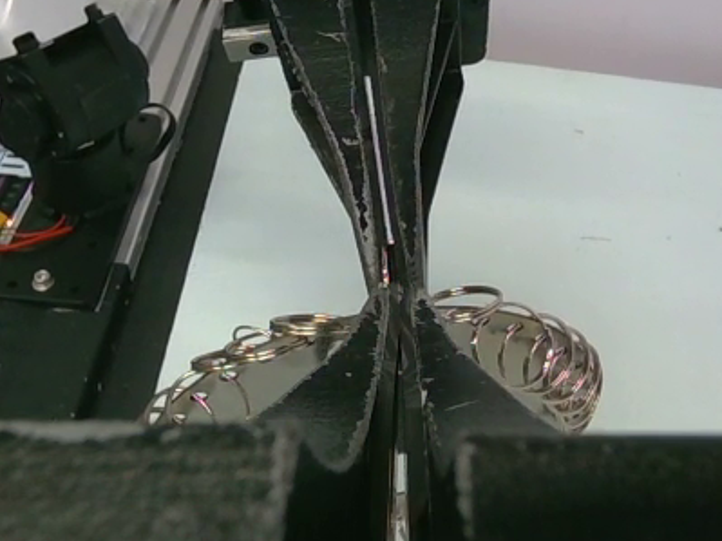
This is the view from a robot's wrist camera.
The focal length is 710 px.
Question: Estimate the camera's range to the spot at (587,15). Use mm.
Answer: 734mm

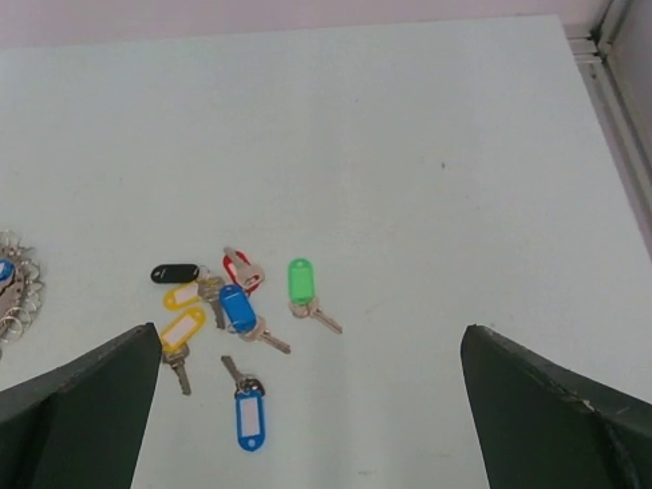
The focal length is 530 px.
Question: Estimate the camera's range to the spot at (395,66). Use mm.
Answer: 630mm

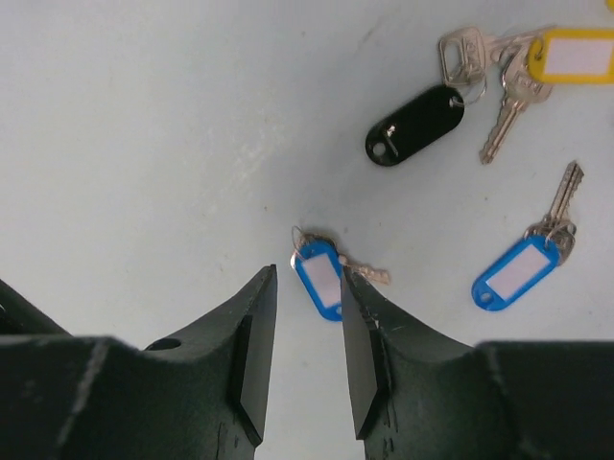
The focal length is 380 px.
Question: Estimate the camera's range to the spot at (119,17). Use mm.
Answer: 163mm

